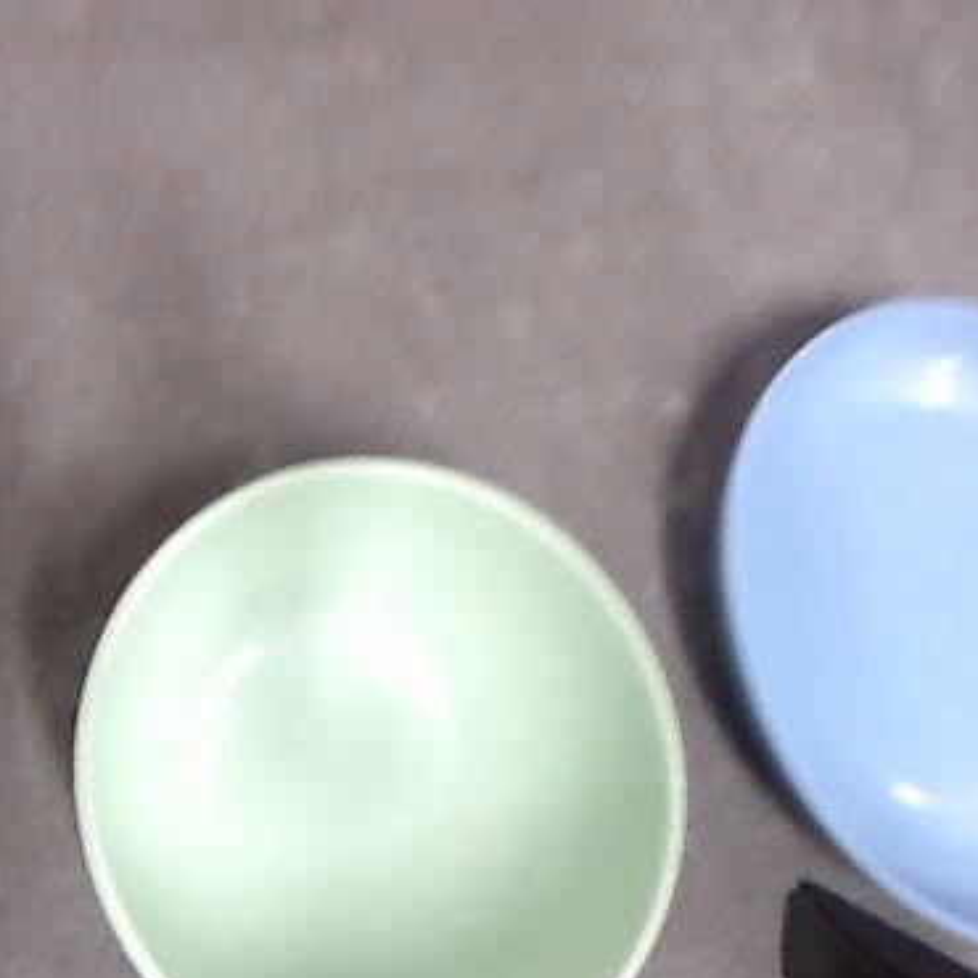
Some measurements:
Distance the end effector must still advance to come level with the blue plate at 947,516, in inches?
10.5 inches
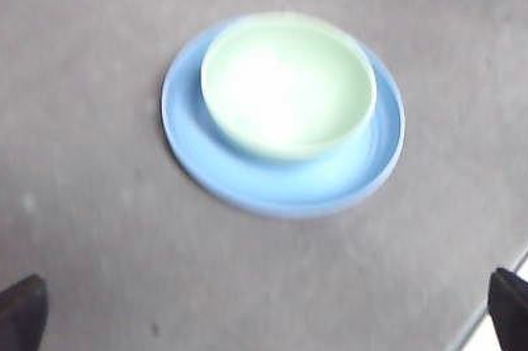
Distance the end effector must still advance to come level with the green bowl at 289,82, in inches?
15.9 inches
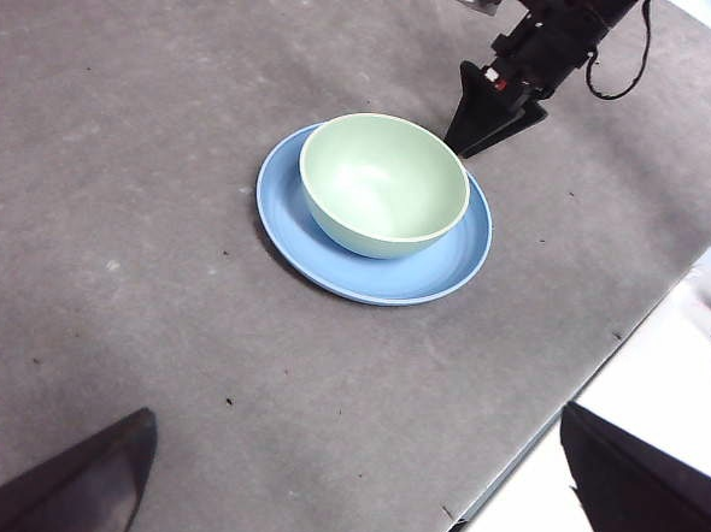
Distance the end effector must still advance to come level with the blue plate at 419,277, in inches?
12.3 inches
